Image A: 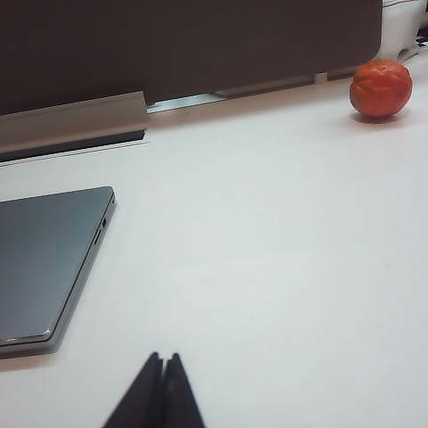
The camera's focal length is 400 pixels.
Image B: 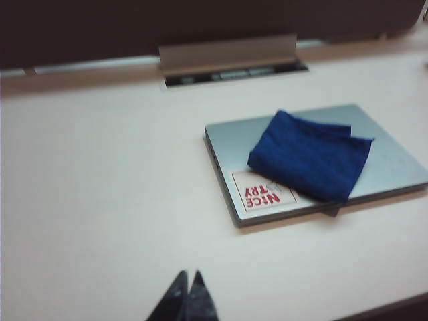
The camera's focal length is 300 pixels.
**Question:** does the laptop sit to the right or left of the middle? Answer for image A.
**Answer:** Left.

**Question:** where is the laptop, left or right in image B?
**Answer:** Right.

